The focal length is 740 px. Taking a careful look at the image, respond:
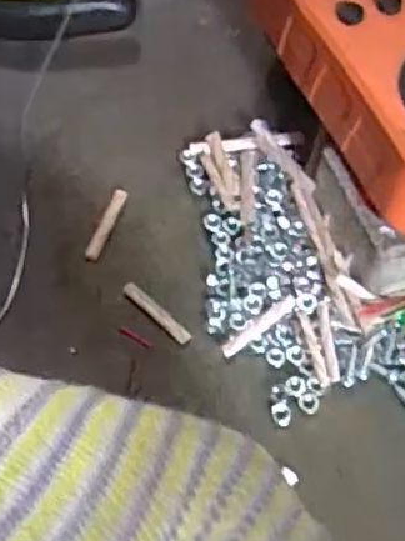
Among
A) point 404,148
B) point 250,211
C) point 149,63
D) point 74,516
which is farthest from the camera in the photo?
point 149,63

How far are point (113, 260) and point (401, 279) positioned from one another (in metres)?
0.101

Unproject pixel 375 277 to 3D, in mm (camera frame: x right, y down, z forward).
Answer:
(57, 3, 247)

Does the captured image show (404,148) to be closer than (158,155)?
Yes

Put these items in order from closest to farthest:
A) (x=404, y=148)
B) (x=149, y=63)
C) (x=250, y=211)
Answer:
(x=404, y=148) < (x=250, y=211) < (x=149, y=63)

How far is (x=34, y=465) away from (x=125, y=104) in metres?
0.212

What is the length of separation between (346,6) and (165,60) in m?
0.097

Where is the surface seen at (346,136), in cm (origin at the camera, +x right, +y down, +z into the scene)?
(4.5, -4.1, 24.0)

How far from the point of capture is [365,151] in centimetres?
23.3

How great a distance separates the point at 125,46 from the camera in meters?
0.320

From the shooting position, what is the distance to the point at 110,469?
11.9cm

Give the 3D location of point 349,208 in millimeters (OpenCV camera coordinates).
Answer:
(49, -20, 251)

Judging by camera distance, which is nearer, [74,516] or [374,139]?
[74,516]

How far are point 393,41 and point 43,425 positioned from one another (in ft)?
0.551

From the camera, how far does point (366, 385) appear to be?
246 millimetres

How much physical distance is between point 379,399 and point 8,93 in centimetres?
18.8

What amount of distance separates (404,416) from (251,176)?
0.342ft

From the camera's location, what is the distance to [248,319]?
0.255 m

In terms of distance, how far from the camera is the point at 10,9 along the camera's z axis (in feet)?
1.003

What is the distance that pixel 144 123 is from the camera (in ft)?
0.988

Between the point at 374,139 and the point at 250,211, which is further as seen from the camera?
the point at 250,211

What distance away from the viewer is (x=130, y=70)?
31.3 cm

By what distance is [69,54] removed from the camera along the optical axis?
0.320m
